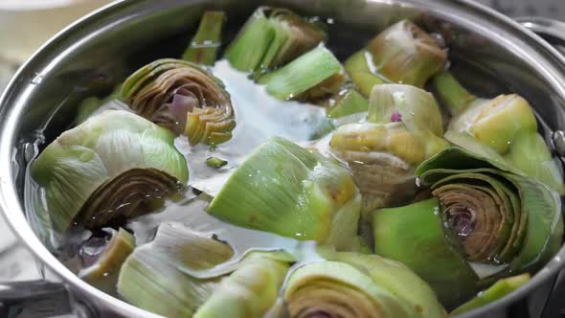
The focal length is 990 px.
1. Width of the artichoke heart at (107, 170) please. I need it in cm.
6.5 cm.
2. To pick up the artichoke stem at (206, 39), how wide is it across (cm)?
1.5 cm.
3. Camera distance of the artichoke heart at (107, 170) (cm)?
45.5 cm.
